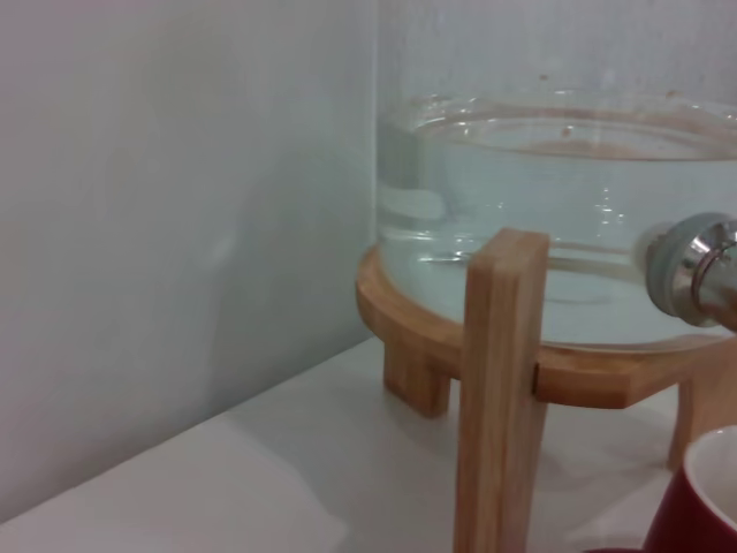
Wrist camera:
1. whether the spot at 333,442 is farther from the viewer than the spot at 616,373
yep
2. How far away from the viewer does the spot at 361,468 sit? [inches]
12.4 in or so.
3. The spot at 131,172 is less than 9 in from camera, true?
nope
4. I'd like to know the distance between the spot at 131,172 and the spot at 259,527. [inches]
Estimated: 6.0 in.
